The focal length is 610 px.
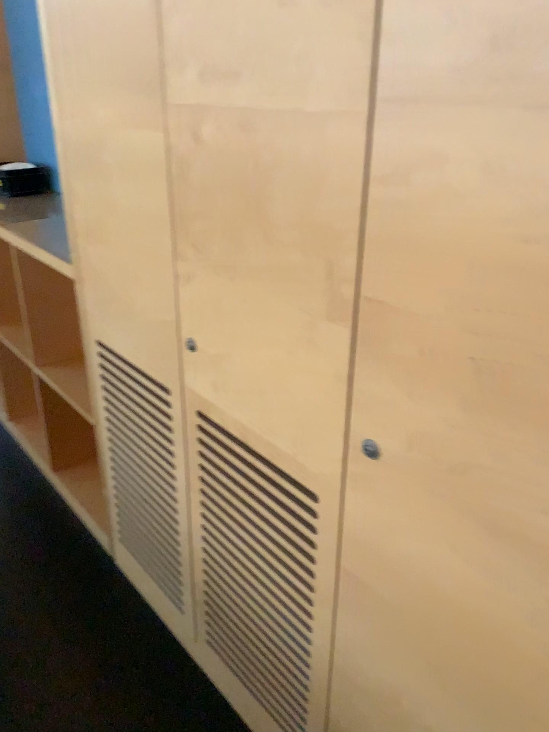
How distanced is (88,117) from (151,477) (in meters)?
0.98

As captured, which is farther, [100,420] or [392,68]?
[100,420]

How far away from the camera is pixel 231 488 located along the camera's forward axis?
54.9 inches

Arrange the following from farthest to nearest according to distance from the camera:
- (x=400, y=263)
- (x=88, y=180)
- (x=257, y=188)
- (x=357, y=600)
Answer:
(x=88, y=180) → (x=357, y=600) → (x=257, y=188) → (x=400, y=263)

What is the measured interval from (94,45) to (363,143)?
853mm

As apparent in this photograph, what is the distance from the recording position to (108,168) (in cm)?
146

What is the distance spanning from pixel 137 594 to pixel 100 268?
42.8 inches

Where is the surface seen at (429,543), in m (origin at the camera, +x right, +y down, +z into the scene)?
(0.23, 0.28, 0.91)

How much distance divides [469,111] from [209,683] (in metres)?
1.64

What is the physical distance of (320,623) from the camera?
1.24m

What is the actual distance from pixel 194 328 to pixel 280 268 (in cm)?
35

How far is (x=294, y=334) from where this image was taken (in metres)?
1.03

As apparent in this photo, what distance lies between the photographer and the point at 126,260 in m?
1.51

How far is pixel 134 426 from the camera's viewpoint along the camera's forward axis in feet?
5.79

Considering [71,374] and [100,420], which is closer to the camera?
[100,420]

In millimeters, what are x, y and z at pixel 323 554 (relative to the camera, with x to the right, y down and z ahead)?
(96, 380, 1174)

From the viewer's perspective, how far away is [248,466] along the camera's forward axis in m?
1.31

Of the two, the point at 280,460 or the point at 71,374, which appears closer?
the point at 280,460

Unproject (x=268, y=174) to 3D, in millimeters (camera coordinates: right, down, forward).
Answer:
(-7, -295, 977)

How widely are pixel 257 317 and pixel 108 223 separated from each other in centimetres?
64

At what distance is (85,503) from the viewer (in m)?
2.39

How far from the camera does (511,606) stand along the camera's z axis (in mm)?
821

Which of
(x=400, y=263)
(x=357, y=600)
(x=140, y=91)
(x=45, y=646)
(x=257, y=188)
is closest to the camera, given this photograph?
(x=400, y=263)
